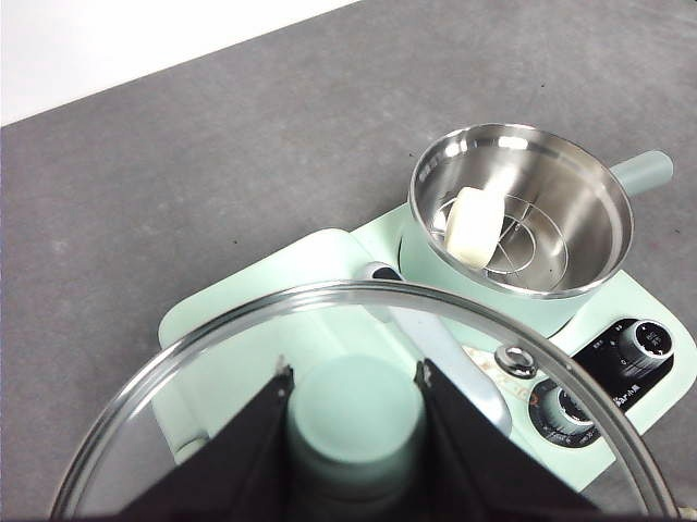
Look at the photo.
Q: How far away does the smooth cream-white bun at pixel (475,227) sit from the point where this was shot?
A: about 0.362 m
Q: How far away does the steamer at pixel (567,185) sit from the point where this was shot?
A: about 0.385 m
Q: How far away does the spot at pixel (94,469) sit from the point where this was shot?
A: about 0.132 m
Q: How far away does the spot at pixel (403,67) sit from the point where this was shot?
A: about 0.660 m
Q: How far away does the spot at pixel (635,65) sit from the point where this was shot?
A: about 0.691 m
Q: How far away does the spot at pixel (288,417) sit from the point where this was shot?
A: about 0.095 m
